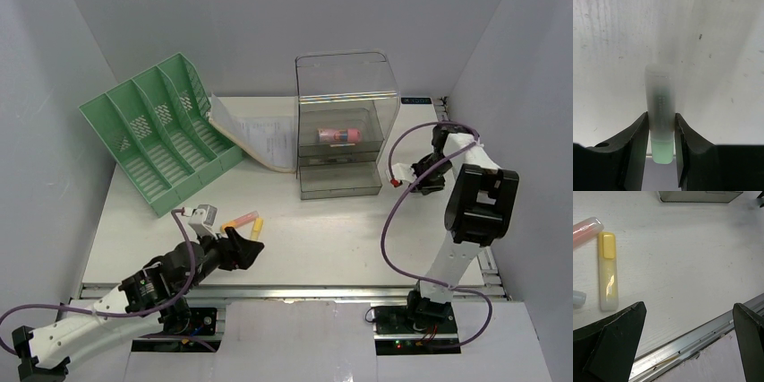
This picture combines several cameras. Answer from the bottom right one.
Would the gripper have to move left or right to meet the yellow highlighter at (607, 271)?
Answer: left
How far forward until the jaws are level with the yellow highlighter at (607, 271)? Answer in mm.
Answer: approx. 93 mm
